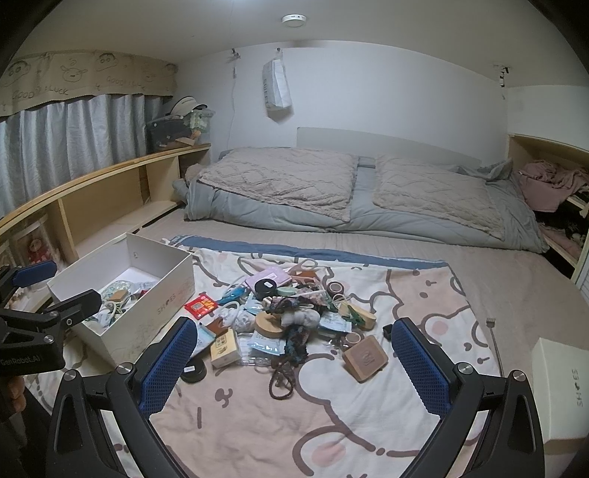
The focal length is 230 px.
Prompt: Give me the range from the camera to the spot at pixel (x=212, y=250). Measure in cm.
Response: Looks like 67.3cm.

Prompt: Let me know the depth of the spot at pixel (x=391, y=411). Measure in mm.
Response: 257mm, roughly.

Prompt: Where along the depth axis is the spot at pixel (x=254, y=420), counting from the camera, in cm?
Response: Estimated at 25.2cm.

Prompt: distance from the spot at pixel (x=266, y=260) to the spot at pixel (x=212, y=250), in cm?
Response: 17.8cm or so.

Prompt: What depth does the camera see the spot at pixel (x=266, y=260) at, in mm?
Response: Close to 639mm.

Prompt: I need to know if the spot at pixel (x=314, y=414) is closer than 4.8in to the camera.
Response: No

